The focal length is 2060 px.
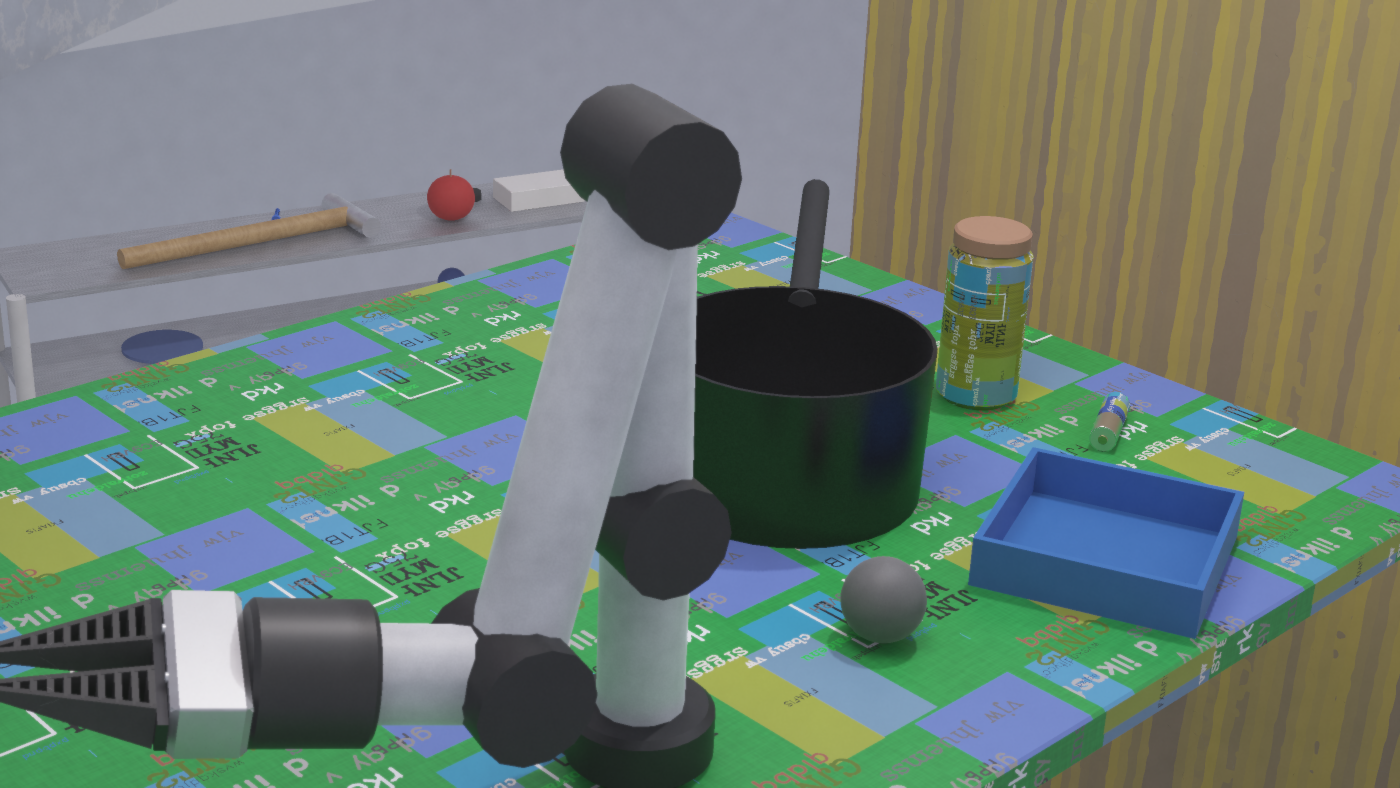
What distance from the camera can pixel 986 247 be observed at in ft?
5.137

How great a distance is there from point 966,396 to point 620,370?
2.145 ft

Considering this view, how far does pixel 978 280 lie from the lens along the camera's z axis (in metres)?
1.576

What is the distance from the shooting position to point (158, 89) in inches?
214.99

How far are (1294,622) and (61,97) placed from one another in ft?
14.991

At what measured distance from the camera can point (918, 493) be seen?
4.812 feet

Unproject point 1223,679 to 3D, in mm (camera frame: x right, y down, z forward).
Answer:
(515, 281, 2025)

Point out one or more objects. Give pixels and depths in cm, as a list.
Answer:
- pot [810,442]: 137.1 cm
- ball [883,599]: 126.8 cm

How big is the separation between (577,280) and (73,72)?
16.111 ft

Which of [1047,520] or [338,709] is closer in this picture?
[338,709]

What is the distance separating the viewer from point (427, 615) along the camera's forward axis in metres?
1.307

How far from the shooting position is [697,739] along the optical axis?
1141 millimetres

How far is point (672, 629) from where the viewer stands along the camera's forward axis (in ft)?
3.682

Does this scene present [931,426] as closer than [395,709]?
No

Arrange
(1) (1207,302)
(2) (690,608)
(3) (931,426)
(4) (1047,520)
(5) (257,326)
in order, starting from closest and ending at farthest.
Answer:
(2) (690,608) → (4) (1047,520) → (3) (931,426) → (1) (1207,302) → (5) (257,326)

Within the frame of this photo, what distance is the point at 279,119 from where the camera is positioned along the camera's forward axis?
17.273ft

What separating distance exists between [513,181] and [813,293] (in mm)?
1284

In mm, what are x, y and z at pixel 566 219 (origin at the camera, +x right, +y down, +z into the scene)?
(-177, -231, 2719)
